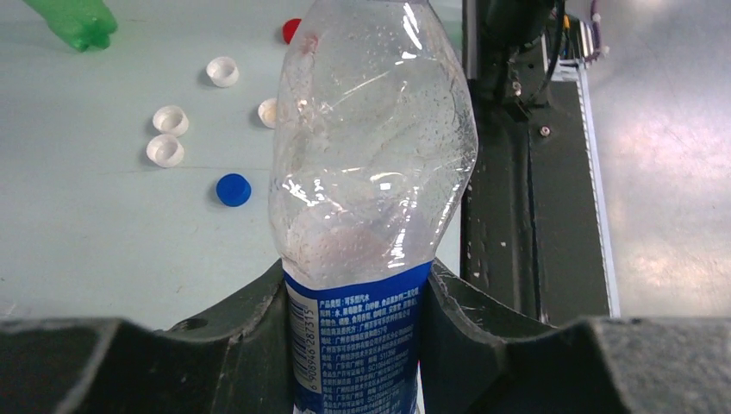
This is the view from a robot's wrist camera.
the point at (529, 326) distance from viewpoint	7.0 cm
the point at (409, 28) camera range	9.7 cm
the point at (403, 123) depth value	10.0 cm
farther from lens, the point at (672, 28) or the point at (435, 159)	The point at (672, 28)
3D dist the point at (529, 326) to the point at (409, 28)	7.7 cm
